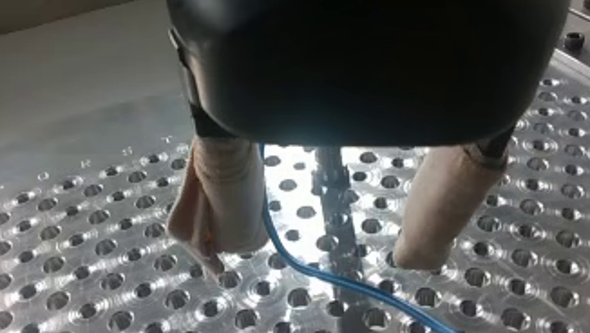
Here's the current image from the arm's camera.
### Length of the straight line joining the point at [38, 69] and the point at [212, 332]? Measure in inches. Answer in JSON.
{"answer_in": 76.8}

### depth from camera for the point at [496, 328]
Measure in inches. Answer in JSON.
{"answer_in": 6.9}

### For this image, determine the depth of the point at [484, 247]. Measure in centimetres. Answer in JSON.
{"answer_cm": 20.3}

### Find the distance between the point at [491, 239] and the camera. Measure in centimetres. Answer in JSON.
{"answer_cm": 20.5}

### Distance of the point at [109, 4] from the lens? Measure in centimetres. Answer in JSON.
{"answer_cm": 224.4}

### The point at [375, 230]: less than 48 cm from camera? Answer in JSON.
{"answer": true}

